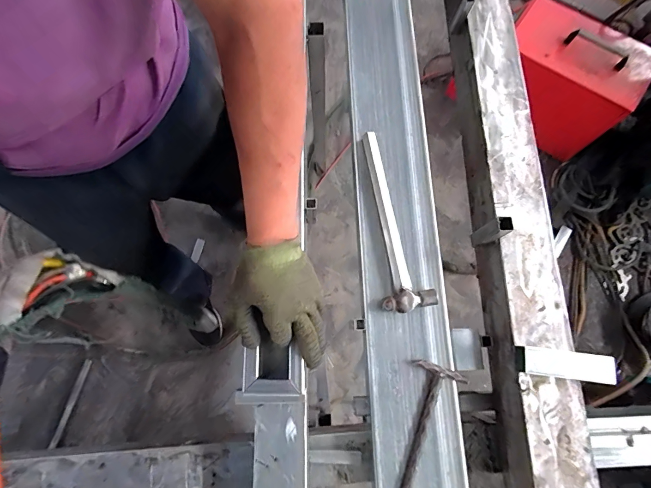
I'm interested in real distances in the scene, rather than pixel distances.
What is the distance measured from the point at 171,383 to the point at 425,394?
0.971 m

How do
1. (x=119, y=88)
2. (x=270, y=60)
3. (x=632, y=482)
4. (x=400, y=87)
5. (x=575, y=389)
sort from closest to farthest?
(x=270, y=60) < (x=119, y=88) < (x=575, y=389) < (x=400, y=87) < (x=632, y=482)

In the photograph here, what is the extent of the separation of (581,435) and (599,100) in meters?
1.084

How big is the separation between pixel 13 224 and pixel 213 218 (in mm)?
744

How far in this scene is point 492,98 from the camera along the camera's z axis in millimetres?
699

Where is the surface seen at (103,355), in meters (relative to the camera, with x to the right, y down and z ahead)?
(-0.789, 0.397, 1.266)

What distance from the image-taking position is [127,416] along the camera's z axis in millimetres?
1223

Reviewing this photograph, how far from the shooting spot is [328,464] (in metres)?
0.616

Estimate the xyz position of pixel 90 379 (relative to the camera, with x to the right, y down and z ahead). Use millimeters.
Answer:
(-829, 479, 1257)

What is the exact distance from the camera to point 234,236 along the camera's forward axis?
1.421m

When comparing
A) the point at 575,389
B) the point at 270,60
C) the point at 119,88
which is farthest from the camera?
the point at 575,389

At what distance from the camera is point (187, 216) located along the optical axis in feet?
4.567

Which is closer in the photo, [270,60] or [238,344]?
[270,60]

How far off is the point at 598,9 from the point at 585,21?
50.3cm

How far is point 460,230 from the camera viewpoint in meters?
1.385

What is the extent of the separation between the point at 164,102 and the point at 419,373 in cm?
58.6

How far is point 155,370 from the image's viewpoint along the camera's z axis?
1.248 m

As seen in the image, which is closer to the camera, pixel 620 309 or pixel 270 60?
pixel 270 60

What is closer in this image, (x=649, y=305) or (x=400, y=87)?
(x=400, y=87)

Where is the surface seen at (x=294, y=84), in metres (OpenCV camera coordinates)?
(-0.030, -0.154, 0.343)

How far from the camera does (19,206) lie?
1.808 ft

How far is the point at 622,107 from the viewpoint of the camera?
3.614 ft

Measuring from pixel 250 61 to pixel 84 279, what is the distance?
0.395 m
